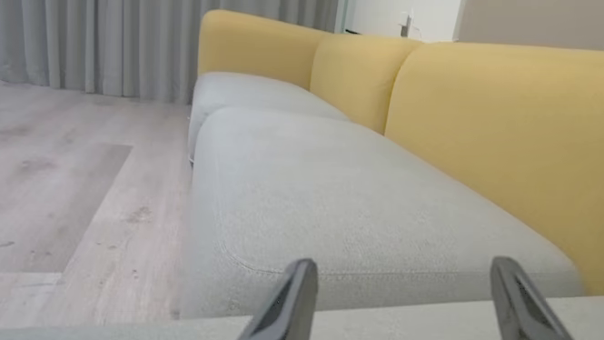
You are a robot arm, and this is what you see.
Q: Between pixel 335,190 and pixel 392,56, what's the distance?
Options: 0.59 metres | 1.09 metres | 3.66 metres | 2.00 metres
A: 1.09 metres
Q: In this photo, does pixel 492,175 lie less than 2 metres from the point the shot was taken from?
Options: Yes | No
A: Yes
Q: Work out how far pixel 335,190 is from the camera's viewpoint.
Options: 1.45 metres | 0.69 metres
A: 0.69 metres
